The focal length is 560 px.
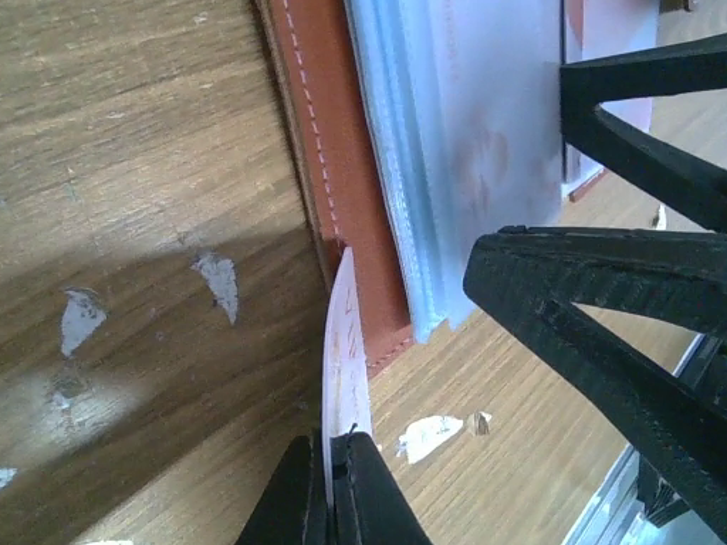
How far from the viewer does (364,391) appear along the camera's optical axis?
12.5 cm

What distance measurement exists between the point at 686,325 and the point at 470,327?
0.079 metres

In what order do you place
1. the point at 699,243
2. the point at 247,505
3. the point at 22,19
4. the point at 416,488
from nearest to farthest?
the point at 22,19
the point at 699,243
the point at 247,505
the point at 416,488

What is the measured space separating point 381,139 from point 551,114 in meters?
0.065

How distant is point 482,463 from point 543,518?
78mm

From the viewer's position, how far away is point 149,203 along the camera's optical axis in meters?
0.084

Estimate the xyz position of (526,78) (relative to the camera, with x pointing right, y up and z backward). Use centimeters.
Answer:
(3.9, 4.7, -13.6)

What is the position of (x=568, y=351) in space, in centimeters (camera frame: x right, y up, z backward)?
(3.7, -1.4, -10.3)

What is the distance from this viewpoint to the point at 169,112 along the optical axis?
0.083 metres

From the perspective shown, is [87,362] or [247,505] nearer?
[87,362]

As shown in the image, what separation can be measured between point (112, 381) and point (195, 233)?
0.088 ft

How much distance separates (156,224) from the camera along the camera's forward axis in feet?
0.280

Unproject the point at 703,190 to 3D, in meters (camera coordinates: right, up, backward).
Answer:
(0.093, 0.022, -0.158)

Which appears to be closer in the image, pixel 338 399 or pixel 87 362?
pixel 87 362

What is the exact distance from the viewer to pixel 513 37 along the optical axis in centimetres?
12.7

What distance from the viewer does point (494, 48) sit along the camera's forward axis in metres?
0.123

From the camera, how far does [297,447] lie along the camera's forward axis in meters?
0.085

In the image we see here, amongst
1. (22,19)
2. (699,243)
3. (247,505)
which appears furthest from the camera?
(247,505)

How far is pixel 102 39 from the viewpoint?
0.074 m

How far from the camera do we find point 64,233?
2.96 inches

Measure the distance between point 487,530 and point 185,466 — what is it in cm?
14.0

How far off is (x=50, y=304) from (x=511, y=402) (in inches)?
6.08

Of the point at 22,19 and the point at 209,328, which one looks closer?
the point at 22,19
